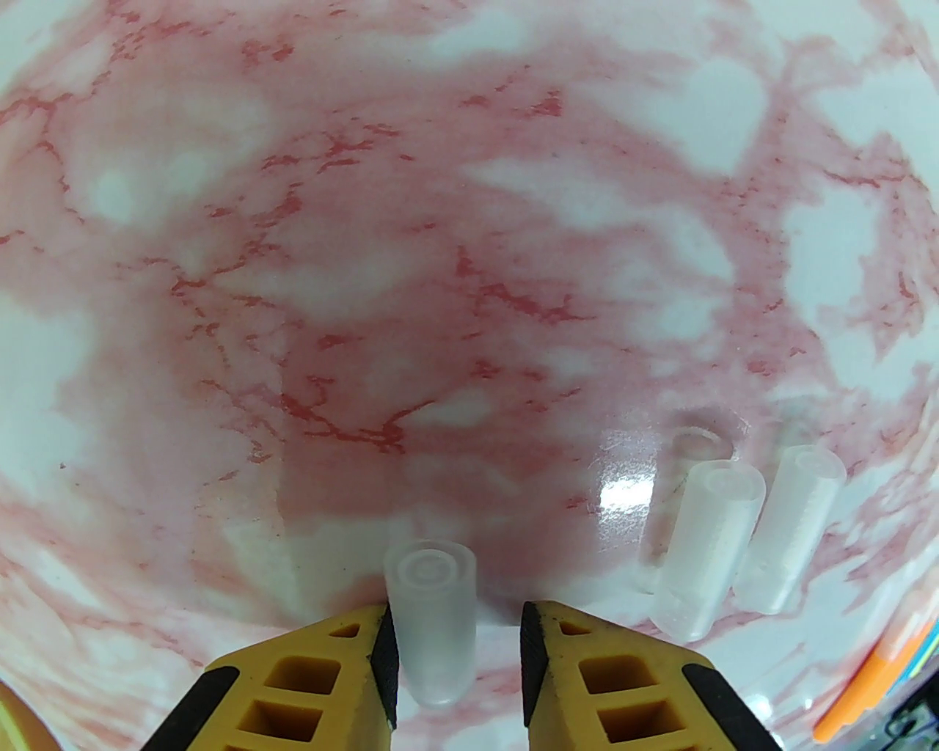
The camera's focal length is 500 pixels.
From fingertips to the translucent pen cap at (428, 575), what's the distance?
2.2 cm
